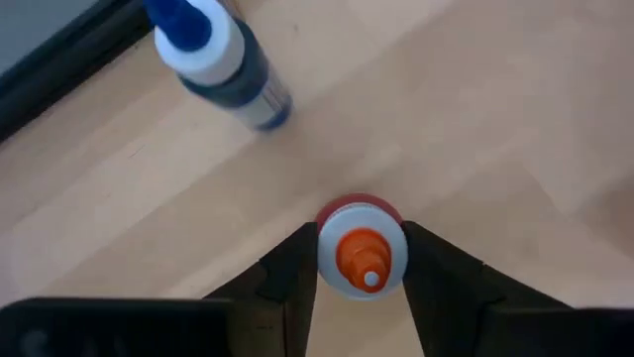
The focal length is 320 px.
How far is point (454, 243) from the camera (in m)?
0.192
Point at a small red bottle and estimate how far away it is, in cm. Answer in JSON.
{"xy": [359, 249], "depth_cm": 8.7}
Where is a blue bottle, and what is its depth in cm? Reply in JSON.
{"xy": [226, 61], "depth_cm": 11.4}
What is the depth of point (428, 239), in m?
0.090
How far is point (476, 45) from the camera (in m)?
0.197
